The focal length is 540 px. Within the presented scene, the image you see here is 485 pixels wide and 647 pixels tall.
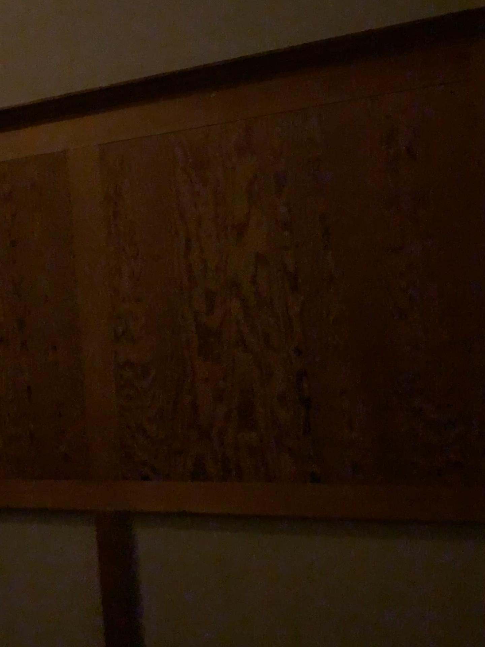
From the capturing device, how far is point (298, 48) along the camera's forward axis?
1.59m

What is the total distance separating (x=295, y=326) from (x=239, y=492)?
545mm

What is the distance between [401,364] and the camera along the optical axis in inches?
60.1

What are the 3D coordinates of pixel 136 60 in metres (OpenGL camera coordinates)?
(-0.34, 0.84, -1.76)

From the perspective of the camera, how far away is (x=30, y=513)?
191 centimetres

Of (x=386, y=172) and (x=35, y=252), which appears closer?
(x=386, y=172)

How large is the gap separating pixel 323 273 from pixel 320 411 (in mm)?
409

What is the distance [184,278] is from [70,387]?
0.55m

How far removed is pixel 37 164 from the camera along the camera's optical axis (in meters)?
1.85

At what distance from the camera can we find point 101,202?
178cm

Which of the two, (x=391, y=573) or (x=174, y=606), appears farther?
(x=174, y=606)

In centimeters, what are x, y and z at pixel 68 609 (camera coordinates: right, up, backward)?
(-60, -102, -188)

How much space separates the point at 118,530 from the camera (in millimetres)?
1806

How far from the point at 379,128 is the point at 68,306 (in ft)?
3.71

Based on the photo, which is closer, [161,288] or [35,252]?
[161,288]

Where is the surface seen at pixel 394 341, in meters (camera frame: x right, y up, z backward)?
(0.43, -0.07, -1.53)

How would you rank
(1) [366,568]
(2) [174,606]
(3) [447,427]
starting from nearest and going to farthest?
(3) [447,427], (1) [366,568], (2) [174,606]

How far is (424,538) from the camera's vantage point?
155 cm

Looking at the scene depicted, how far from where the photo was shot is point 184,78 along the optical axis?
170 cm

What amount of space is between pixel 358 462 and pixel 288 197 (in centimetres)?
81

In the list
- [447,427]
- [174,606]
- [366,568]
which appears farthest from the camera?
[174,606]

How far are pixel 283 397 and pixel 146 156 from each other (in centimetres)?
88

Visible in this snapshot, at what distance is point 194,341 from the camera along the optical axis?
170 centimetres
